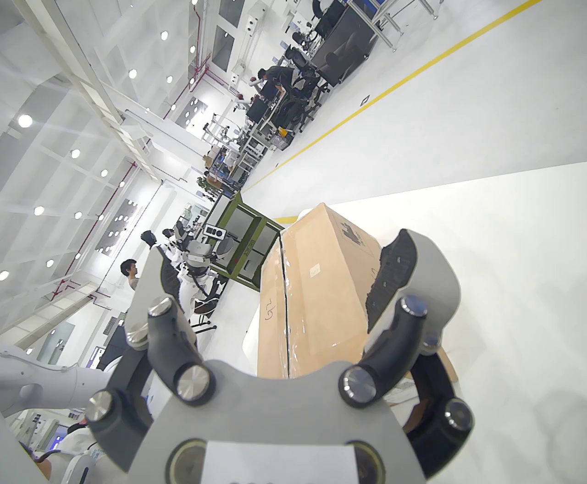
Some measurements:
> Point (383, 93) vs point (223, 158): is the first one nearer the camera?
yes
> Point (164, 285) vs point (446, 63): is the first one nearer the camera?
yes
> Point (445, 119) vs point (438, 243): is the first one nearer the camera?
no
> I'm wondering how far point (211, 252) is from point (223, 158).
5.48 m
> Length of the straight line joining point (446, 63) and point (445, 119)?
0.67 m
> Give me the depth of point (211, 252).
0.56 m
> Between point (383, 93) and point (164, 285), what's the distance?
2.83 m
